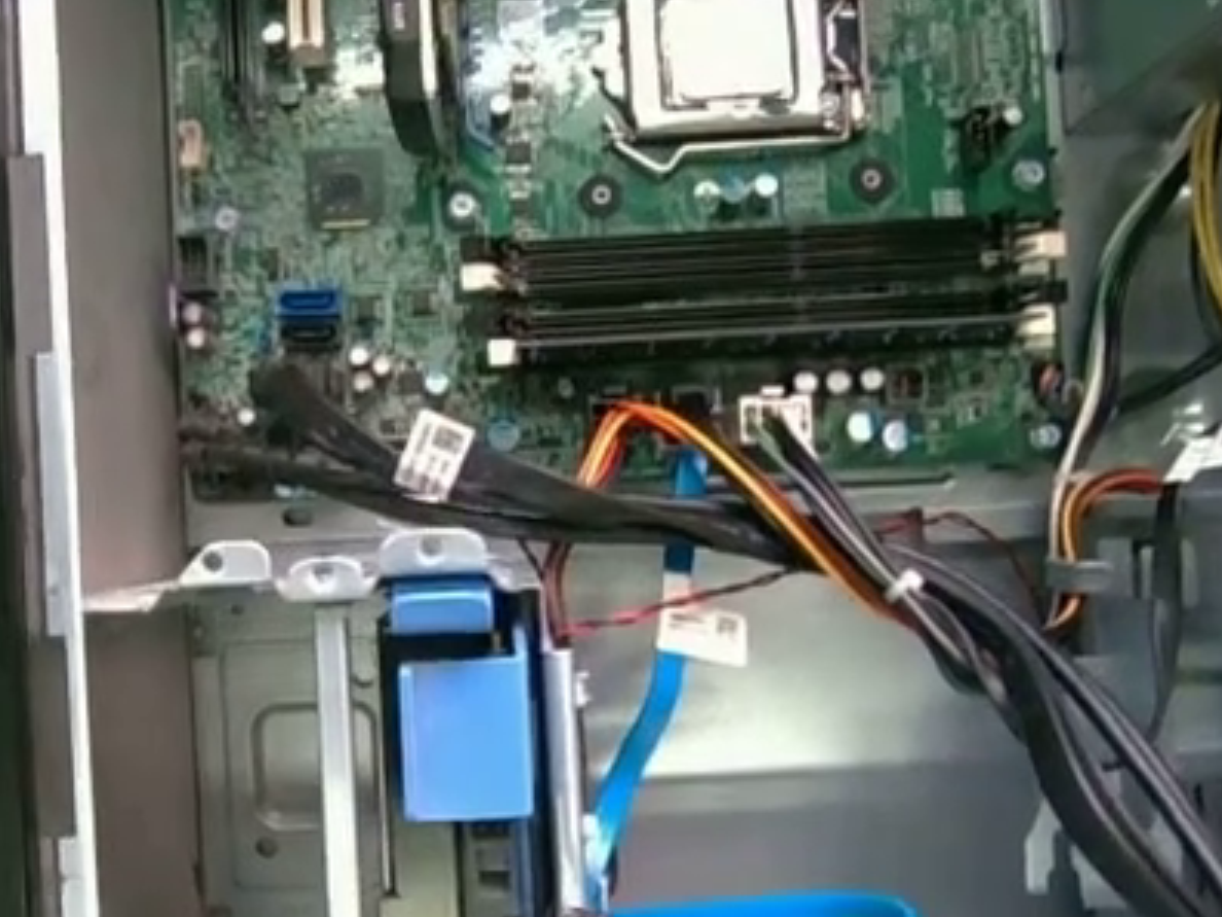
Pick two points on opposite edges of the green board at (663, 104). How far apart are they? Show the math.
True span ≈ 24.1 cm
Edge pixels: (179, 125), (1045, 89)
Apparent span = √((1045 - 179)² + (125 - 89)²) = 867 px
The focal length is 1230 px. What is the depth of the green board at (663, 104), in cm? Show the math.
Depth = focal length · true span / apparent span = 1230 · 24.1 / 867 = 34.2 cm
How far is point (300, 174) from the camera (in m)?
0.343
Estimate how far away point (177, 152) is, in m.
0.345
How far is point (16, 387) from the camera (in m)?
0.189
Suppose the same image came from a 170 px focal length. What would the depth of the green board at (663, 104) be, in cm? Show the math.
Depth = focal length · true span / apparent span = 170 · 24.1 / 867 = 4.7 cm
